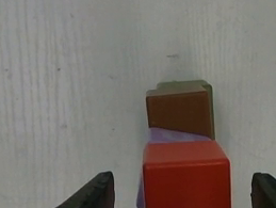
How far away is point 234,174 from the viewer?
26.0 cm

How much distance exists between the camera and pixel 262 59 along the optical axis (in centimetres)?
25.0

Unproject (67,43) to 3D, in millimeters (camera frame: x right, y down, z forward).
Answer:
(-40, -35, 253)

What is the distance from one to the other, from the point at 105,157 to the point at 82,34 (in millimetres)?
75

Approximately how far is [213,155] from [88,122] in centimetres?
12.6

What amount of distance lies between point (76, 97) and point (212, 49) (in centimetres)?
8.6

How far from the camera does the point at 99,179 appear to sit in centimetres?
13.3

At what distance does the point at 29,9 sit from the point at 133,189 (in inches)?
4.84

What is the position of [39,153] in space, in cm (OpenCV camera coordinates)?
(-5.9, 3.0, 26.3)

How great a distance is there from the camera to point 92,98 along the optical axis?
0.843ft

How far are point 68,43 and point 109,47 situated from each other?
0.023m

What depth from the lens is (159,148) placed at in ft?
0.540

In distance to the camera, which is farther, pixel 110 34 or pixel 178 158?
pixel 110 34

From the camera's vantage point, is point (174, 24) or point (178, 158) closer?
point (178, 158)

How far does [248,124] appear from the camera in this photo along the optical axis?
0.838 ft

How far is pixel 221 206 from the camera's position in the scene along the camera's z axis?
0.456ft

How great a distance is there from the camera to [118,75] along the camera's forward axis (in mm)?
254

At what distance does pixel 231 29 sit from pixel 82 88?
3.77 inches

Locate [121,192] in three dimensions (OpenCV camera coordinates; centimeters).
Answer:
(-1.0, 5.6, 26.5)

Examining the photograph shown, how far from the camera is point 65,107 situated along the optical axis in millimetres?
258
